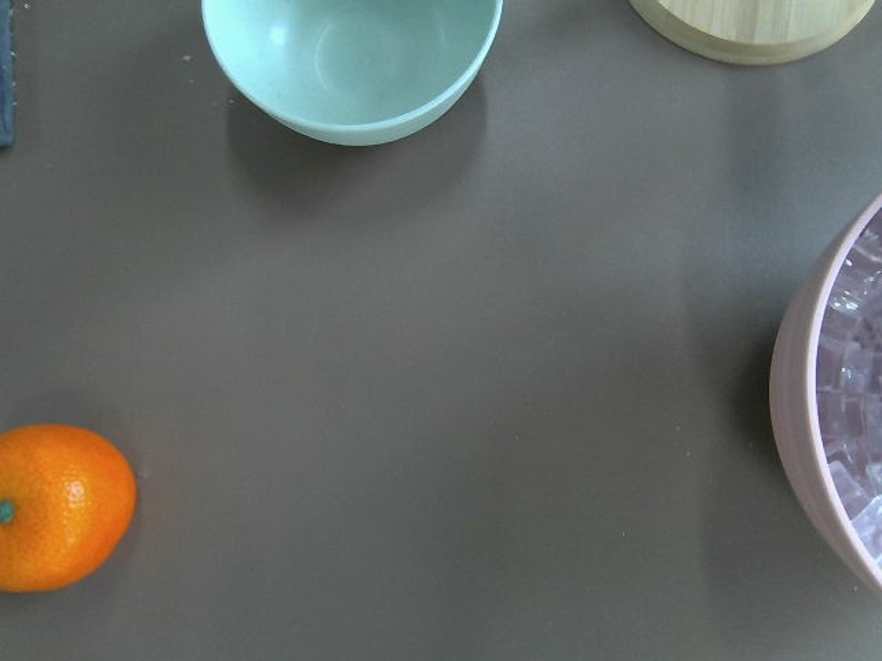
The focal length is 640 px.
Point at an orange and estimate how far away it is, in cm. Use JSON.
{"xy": [65, 481], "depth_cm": 26.6}
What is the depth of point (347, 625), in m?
0.303
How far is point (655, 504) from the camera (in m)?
0.308
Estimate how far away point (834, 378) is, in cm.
28.4
